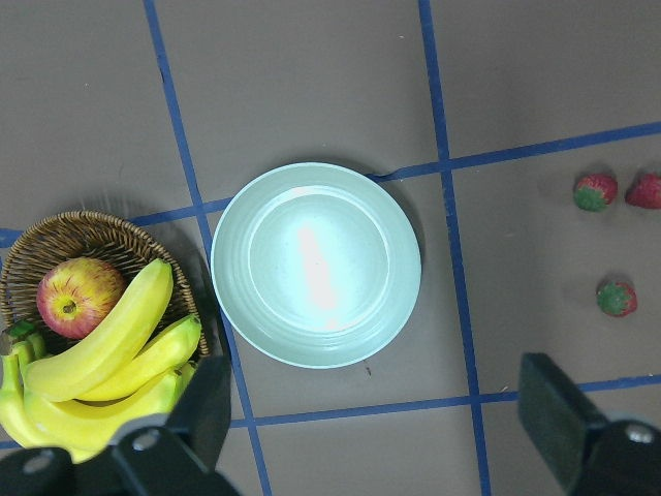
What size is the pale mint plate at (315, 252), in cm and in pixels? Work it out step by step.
True size ≈ 19.4 cm
Edge pixels: (212, 265), (419, 265)
Size in the image = 419 - 212 = 207 px
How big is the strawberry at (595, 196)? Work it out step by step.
True size ≈ 3.2 cm
Edge pixels: (595, 174), (595, 211)
Size in the image = 211 - 174 = 37 px
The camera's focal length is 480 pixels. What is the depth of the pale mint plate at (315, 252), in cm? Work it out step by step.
Depth = focal length × true size / size in the image = 480 × 19.4 / 207 = 45.0 cm
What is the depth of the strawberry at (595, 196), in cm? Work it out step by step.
Depth = focal length × true size / size in the image = 480 × 3.2 / 37 = 41.5 cm
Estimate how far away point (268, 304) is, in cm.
47.6
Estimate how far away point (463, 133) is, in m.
0.427
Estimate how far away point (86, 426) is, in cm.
44.4
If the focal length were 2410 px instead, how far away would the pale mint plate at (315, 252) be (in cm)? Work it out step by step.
Depth = focal length × true size / size in the image = 2410 × 19.4 / 207 = 225.9 cm
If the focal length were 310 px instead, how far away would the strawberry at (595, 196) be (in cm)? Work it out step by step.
Depth = focal length × true size / size in the image = 310 × 3.2 / 37 = 26.8 cm
